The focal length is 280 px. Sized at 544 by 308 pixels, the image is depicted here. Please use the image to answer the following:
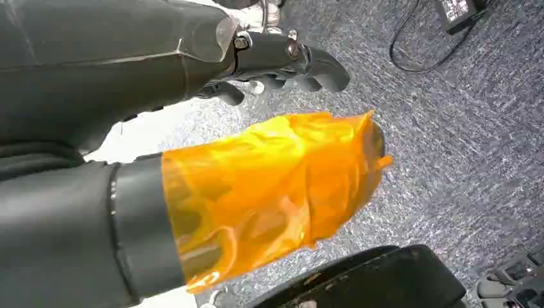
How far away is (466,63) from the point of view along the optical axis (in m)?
0.486

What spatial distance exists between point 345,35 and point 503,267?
579 millimetres

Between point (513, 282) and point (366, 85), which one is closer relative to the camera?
point (513, 282)

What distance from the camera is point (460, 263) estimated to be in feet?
1.568

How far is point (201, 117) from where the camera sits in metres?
1.302

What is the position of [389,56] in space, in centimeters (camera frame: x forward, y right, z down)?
(59.9, 24.8, -21.8)

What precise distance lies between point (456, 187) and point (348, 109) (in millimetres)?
291

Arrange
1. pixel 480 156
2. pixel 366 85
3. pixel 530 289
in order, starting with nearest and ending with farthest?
pixel 530 289 < pixel 480 156 < pixel 366 85

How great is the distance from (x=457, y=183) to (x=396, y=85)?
0.233m

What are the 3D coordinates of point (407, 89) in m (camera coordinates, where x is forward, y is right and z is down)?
(0.565, 0.269, -0.136)

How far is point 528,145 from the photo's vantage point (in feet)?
1.366

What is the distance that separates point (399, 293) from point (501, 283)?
1.642 ft

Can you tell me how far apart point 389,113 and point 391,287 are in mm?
585

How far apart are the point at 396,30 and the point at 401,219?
0.402 meters

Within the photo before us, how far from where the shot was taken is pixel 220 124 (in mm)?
1156

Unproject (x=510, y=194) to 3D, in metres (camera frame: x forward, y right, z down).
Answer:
(0.431, 0.370, 0.062)

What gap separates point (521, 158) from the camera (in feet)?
1.384

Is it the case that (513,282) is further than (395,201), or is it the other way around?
(395,201)

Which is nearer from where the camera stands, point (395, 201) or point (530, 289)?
point (530, 289)

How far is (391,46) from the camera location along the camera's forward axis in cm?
59.7

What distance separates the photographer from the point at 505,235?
0.433 meters

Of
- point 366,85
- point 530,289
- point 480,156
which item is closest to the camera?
point 530,289

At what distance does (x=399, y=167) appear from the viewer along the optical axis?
570 millimetres
